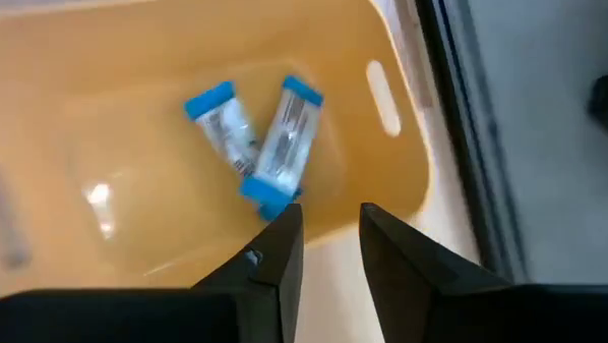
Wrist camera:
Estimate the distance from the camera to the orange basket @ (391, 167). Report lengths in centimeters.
20.9
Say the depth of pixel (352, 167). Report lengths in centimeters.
24.4
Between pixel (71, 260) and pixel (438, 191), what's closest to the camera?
pixel (71, 260)
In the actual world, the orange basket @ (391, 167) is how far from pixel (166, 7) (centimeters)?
15.1
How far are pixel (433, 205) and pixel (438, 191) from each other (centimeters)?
1.3
